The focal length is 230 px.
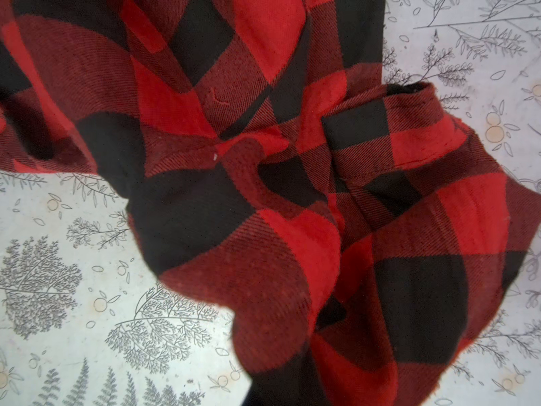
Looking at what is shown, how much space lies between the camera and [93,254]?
0.166 m

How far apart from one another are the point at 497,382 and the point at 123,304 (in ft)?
0.838

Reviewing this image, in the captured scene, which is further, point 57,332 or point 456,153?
point 57,332

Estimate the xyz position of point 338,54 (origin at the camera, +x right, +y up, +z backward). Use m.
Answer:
(0.042, 0.085, -0.134)

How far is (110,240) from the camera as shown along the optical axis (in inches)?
6.50

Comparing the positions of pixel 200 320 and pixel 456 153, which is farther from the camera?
pixel 200 320

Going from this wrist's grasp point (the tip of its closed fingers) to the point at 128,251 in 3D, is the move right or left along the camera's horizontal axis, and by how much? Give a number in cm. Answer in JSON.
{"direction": "left", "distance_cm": 10.2}

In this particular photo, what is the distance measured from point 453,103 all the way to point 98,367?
0.970ft

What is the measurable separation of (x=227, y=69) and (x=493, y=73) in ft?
0.597

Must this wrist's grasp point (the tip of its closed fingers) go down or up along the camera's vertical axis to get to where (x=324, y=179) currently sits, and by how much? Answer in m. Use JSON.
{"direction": "up", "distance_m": 0.062}

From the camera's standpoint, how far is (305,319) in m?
0.069

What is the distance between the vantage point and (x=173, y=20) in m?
0.135

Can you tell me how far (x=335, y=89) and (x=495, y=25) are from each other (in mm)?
132

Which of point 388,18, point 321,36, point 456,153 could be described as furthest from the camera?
point 388,18

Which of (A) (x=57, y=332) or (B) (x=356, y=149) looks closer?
(B) (x=356, y=149)

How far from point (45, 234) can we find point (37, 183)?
0.034m

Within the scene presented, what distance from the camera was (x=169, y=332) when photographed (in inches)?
6.32

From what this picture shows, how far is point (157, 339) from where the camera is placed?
161 mm

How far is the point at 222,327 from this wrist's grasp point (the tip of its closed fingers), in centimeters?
7.9

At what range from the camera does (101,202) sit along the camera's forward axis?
0.545ft

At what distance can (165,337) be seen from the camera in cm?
16.1

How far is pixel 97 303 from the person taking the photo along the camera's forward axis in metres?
0.165

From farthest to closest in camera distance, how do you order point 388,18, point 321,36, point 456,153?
point 388,18
point 321,36
point 456,153

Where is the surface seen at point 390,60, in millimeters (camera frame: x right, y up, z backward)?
(84, 94, -152)

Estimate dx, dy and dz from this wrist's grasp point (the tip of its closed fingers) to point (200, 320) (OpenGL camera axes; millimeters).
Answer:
(-53, -26, -64)

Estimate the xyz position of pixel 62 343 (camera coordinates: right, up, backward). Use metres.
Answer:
(-0.139, -0.088, -0.166)

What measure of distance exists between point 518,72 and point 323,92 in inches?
5.69
